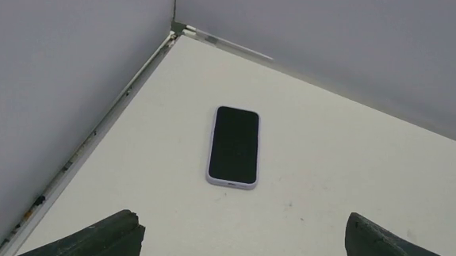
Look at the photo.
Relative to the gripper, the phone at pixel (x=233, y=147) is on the left.
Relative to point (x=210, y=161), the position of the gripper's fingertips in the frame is lower.
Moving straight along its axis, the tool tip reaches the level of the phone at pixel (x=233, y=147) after 28.7 centimeters.
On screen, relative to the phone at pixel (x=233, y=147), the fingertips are lower.
